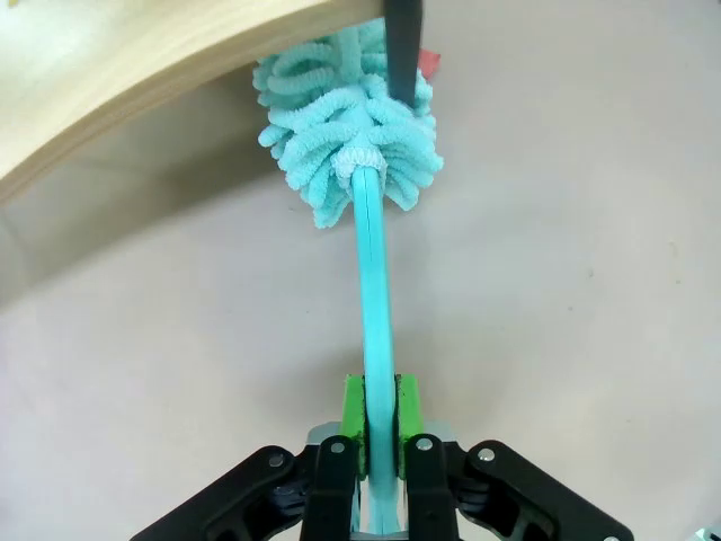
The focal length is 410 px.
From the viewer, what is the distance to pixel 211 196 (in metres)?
0.252

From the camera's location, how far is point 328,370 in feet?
0.818

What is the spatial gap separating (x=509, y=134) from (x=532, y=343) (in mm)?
134

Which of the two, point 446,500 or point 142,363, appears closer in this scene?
point 446,500

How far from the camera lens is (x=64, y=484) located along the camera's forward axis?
0.874 feet

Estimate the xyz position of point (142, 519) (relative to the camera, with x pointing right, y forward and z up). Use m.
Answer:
(-0.179, 0.261, -0.198)

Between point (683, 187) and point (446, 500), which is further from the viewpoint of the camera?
point (683, 187)

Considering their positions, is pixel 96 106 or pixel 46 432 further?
pixel 46 432

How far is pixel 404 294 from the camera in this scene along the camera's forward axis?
9.66 inches

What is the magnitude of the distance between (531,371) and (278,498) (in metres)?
0.197

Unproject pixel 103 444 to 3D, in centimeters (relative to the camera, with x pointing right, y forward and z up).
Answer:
(-20.5, 26.2, -13.2)

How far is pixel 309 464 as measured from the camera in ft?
0.336

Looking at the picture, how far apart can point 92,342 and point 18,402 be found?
5.18 inches

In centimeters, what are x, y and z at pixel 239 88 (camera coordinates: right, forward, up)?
(-8.2, 25.0, 13.0)

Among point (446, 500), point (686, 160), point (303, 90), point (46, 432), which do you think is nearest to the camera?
point (446, 500)

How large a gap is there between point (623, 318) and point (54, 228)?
1.420ft

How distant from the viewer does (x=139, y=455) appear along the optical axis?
0.260 m

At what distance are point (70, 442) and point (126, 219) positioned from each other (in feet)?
0.650

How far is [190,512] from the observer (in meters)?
0.079

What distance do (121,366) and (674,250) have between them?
0.412 metres

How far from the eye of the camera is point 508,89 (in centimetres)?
23.7

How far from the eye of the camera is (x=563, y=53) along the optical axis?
0.765 feet

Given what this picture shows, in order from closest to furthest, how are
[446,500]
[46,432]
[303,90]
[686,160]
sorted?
[446,500] < [303,90] < [686,160] < [46,432]
